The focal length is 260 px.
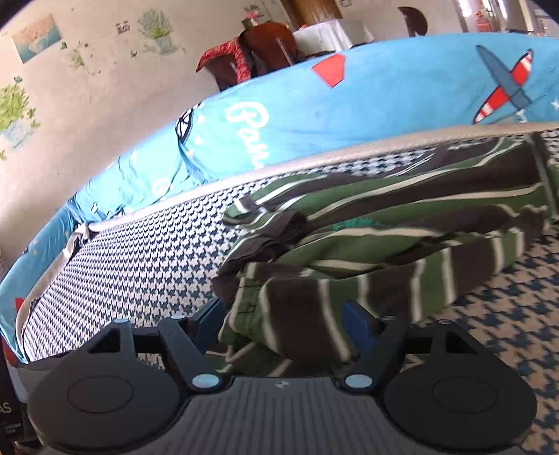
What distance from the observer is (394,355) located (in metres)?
0.066

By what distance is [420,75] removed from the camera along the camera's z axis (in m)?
0.303

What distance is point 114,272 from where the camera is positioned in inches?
19.12

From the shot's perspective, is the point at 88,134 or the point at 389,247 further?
the point at 88,134

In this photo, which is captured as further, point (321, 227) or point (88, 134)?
point (88, 134)

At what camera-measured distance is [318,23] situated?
132.3 cm

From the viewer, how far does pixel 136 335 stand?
78mm

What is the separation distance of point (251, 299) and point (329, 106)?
34.4 centimetres

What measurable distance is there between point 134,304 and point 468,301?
437 millimetres

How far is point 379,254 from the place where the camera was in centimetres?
20.6

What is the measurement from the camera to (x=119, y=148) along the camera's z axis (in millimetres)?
1300

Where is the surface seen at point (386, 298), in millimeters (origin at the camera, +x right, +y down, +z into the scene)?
(79, 41, 183)

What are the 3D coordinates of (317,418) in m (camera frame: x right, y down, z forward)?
(0.007, 0.036, 0.045)

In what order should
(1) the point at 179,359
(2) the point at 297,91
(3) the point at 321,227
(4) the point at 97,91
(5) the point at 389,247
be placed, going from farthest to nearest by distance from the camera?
(4) the point at 97,91, (2) the point at 297,91, (3) the point at 321,227, (5) the point at 389,247, (1) the point at 179,359

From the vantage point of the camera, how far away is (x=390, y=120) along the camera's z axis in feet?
1.178

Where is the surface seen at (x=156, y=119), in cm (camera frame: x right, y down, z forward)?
(-83.3, -82.6, 145.4)

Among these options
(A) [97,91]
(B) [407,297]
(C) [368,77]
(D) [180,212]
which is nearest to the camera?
(B) [407,297]

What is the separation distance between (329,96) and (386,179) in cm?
20.6

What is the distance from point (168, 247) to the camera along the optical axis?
1.435 ft

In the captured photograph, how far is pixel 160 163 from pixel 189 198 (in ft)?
0.439

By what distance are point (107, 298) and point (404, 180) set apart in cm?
53.2

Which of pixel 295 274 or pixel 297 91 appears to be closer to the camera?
pixel 295 274

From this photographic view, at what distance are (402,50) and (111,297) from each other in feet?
2.204
